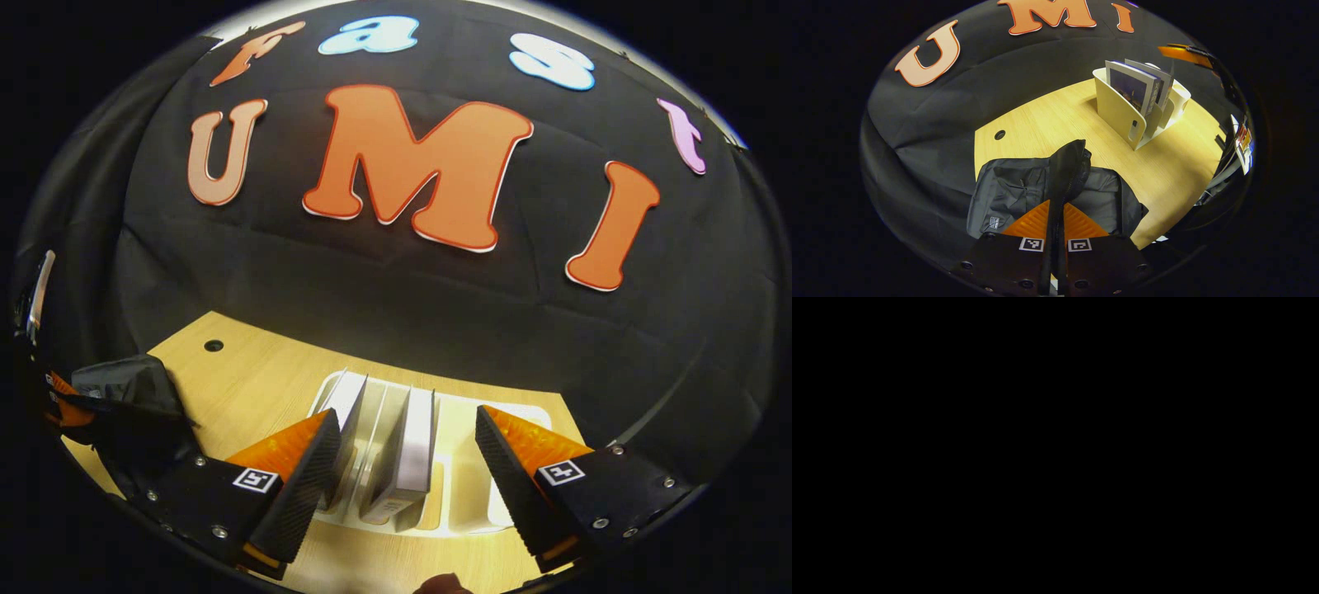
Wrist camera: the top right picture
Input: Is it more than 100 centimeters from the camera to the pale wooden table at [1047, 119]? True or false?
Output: false
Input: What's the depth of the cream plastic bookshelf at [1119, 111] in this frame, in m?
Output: around 0.326 meters
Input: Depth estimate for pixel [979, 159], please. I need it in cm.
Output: around 50.1 centimeters
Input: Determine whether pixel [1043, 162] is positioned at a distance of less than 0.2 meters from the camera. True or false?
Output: false
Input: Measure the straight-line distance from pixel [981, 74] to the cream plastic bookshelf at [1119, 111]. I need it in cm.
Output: around 51.9 centimeters
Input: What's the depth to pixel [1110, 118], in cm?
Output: around 39.7 centimeters
